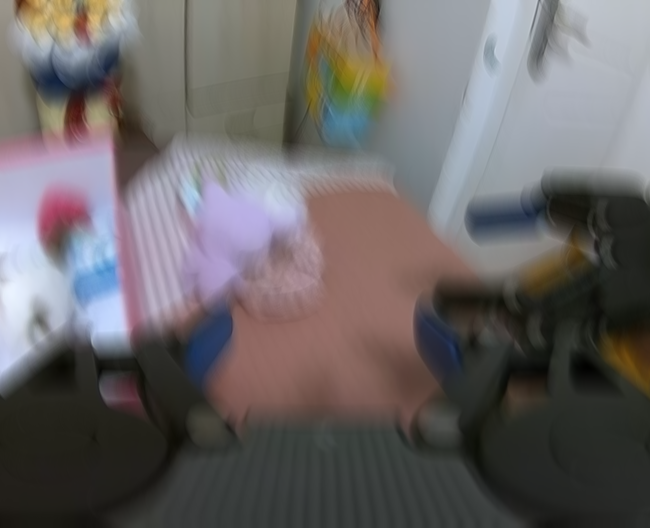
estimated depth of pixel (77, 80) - 57 cm.
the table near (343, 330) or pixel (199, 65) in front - The table near (343, 330).
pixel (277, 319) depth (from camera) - 35 cm.
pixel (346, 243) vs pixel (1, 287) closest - Pixel (1, 287).
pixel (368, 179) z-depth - 56 cm.
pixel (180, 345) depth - 10 cm.
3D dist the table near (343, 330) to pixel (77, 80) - 66 cm.
